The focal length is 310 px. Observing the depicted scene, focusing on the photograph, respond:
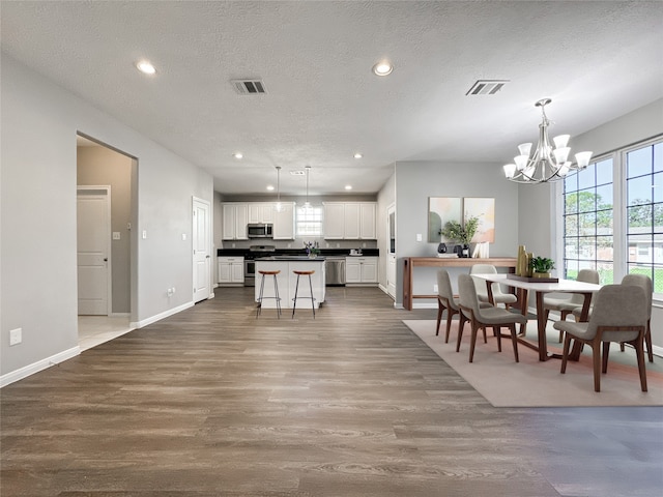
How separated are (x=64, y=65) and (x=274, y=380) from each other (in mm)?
3298

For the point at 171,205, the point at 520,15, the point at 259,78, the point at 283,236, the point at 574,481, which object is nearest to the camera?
the point at 574,481

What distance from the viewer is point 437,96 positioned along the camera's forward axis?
10.6 feet

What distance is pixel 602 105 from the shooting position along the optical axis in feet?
11.2

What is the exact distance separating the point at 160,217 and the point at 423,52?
169 inches

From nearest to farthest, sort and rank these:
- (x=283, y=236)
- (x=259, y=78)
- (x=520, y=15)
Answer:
(x=520, y=15)
(x=259, y=78)
(x=283, y=236)

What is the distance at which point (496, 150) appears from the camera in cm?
514

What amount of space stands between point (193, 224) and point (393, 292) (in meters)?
4.27

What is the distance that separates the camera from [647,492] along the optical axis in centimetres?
139

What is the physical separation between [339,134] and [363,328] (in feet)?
9.01

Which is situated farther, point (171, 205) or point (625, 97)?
point (171, 205)

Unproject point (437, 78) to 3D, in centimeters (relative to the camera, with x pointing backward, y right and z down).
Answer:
(-287, 99, -159)

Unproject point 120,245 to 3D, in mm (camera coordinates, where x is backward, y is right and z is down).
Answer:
(-4902, -3359, -41)

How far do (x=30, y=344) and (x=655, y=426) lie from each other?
15.5 ft

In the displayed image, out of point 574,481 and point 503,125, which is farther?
point 503,125

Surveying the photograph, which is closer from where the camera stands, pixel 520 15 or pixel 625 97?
pixel 520 15

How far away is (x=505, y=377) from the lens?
266cm

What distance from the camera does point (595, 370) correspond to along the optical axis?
7.83 feet

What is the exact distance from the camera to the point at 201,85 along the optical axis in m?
3.01

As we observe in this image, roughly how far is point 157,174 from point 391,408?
4.69 meters

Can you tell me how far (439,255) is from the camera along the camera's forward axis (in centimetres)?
564

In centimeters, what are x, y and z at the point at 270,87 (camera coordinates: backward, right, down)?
(-304, -60, -159)

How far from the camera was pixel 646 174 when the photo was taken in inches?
139
